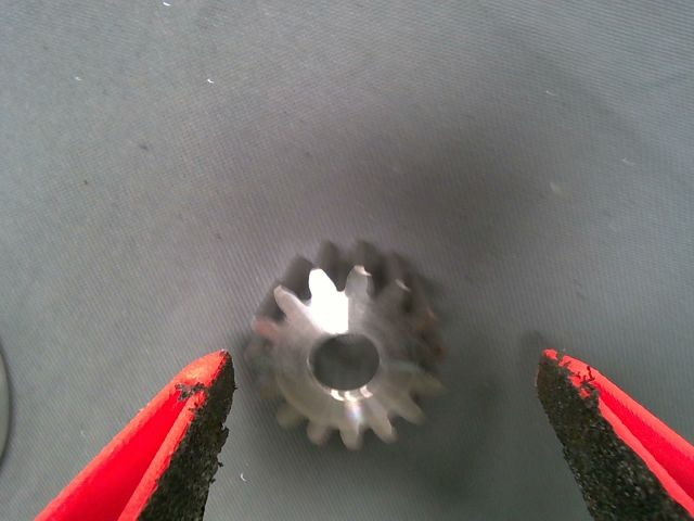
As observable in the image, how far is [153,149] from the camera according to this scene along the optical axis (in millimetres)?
98

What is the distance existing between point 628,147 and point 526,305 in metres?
0.04

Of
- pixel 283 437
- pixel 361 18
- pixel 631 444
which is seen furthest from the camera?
pixel 283 437

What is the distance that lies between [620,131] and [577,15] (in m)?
0.03

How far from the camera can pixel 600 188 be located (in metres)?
0.10

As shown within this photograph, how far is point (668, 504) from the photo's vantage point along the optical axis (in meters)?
0.06

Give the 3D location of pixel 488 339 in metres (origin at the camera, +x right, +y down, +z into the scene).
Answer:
(0.036, 0.018, 0.109)

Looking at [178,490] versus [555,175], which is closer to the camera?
[178,490]

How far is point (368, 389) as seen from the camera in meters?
0.09

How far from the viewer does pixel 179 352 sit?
11.2 centimetres

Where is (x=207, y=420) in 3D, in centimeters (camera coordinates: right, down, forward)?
(-2.7, 2.9, 7.9)

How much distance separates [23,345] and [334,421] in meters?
0.09

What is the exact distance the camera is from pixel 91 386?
0.12 meters

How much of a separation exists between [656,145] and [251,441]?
0.13 metres

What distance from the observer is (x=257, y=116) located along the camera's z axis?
3.76 inches

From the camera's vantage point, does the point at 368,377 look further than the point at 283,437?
No

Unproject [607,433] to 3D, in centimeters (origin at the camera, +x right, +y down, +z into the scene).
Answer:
(4.4, 2.9, 7.1)

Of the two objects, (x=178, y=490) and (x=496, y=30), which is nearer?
(x=178, y=490)

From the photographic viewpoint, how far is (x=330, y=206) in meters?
0.10

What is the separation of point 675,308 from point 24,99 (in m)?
0.17

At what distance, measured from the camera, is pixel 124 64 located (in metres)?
0.09

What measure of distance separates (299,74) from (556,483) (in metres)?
0.13

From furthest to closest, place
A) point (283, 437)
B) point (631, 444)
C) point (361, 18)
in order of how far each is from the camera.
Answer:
point (283, 437) → point (361, 18) → point (631, 444)
